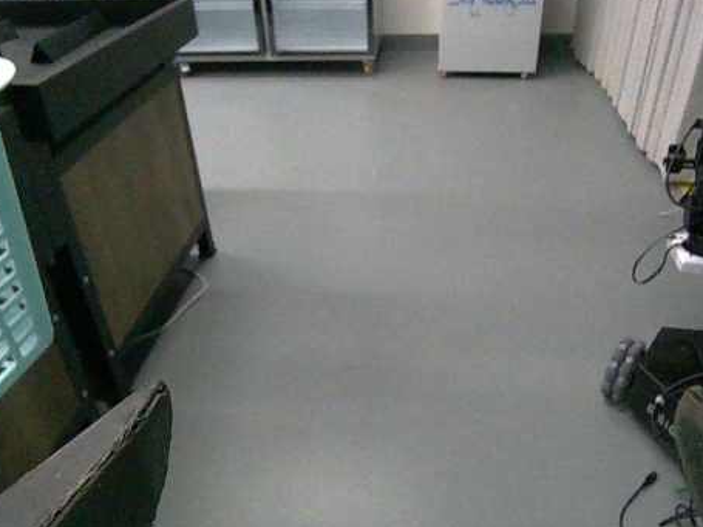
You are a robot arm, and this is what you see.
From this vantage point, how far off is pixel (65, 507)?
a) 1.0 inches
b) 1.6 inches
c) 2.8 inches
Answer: c
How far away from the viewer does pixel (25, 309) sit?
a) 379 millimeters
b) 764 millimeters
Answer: a
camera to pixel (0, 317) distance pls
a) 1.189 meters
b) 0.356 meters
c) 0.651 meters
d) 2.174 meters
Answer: b
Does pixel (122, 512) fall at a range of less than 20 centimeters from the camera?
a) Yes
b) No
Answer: a
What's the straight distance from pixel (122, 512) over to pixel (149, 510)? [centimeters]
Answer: 0.8 centimeters
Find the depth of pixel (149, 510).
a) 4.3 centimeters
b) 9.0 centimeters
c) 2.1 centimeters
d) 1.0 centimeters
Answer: b
